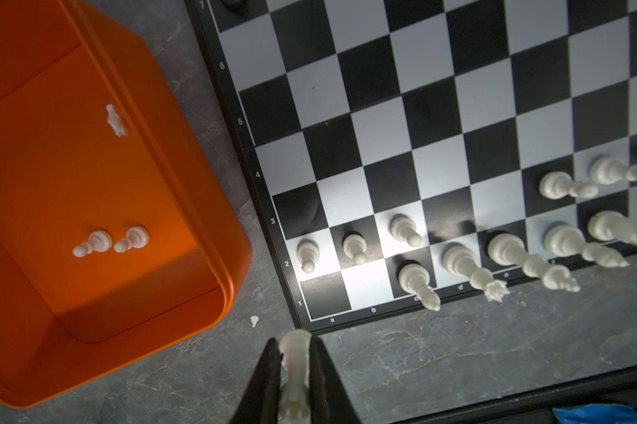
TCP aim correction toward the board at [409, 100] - 72 millimeters right, 75 millimeters up
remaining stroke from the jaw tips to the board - 100 millimeters
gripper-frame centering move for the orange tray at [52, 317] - 208 millimeters left, 86 millimeters down
